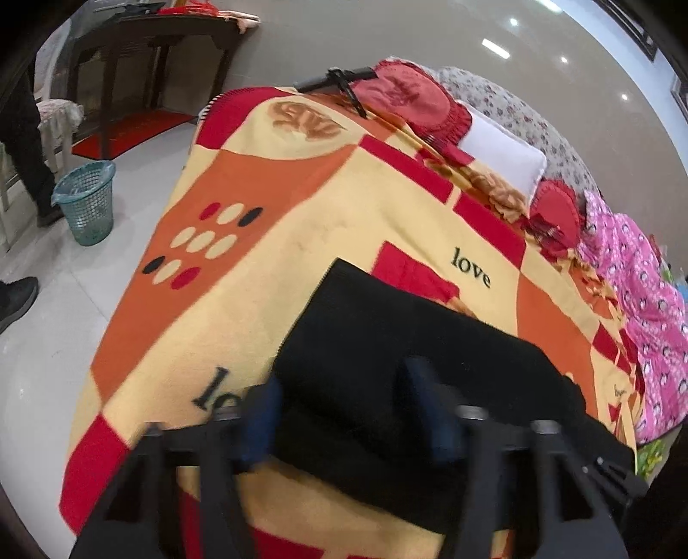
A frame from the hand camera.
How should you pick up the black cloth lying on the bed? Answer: Pinch a folded edge of the cloth and lift slowly so that you don't drag the blanket along with it.
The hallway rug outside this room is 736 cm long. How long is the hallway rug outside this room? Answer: The hallway rug is 736 cm long.
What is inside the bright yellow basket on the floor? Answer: The basket is teal, not yellow.
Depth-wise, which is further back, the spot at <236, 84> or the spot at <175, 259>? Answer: spot at <236, 84>
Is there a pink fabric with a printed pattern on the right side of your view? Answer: Yes, a patterned pink fabric is on the right.
